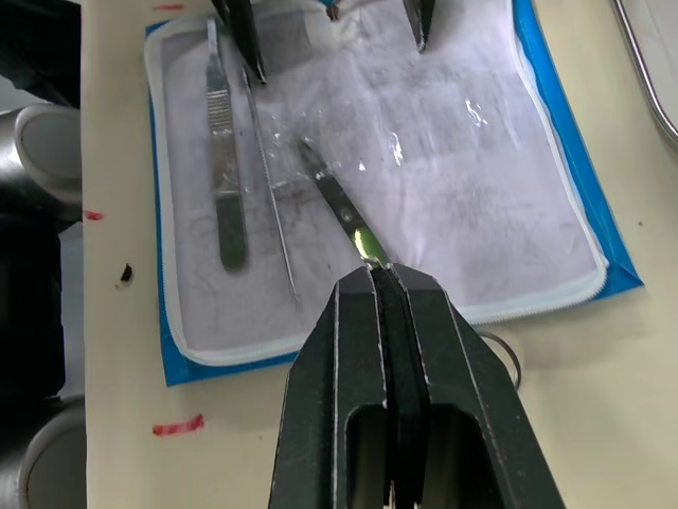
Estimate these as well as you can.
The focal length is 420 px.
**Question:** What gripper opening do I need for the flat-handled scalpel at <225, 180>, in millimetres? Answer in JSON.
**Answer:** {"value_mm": 12}

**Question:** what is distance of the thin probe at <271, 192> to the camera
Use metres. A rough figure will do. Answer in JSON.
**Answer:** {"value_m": 0.18}

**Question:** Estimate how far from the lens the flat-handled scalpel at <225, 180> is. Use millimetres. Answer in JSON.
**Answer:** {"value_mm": 177}

